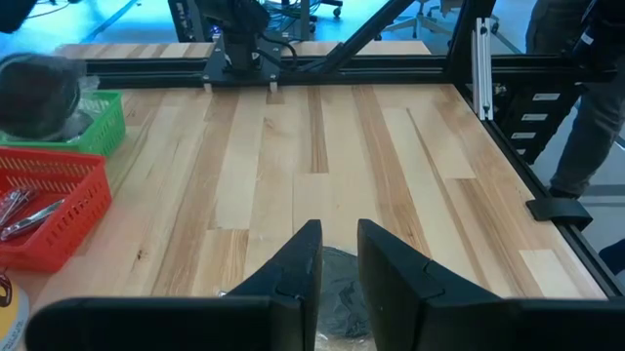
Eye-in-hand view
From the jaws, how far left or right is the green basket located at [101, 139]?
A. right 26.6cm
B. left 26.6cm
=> B
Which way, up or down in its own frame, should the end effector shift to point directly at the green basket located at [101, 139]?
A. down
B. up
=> A
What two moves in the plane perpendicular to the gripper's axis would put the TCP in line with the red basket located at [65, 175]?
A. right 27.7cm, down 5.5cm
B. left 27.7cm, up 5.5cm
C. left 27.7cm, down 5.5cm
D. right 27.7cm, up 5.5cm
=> C
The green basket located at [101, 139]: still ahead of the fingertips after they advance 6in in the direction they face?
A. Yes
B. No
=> A
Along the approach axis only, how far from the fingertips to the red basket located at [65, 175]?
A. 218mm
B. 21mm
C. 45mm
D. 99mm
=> A
